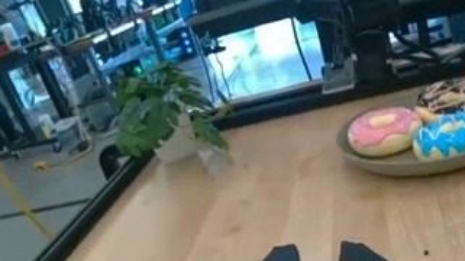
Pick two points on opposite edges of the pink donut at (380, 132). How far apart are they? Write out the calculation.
Physical size ≈ 7.7 cm
Edge pixels: (348, 138), (420, 126)
Size in the image = √((420 - 348)² + (138 - 126)²) = 73 px
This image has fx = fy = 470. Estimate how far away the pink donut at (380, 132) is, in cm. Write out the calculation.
Distance from the camera = focal length · physical size / size in the image = 470 · 7.7 / 73 = 49.6 cm
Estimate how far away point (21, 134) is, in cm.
376.9
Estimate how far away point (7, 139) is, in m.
3.757
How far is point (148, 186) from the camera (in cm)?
64.8
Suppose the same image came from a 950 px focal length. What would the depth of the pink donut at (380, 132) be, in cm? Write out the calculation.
Distance from the camera = focal length · physical size / size in the image = 950 · 7.7 / 73 = 100.2 cm
